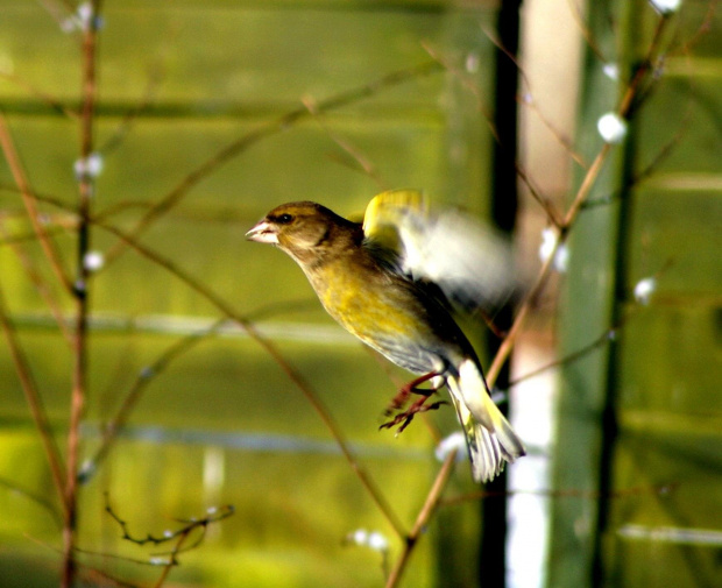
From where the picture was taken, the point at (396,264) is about 56 centimeters away.
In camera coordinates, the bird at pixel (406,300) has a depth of 58 centimeters.
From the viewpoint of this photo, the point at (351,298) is 58 centimeters away.
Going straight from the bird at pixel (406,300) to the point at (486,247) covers 6 centimeters.
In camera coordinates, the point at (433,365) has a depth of 62 centimeters.
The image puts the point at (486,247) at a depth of 53 centimeters.
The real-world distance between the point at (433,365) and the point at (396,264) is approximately 8 centimeters.
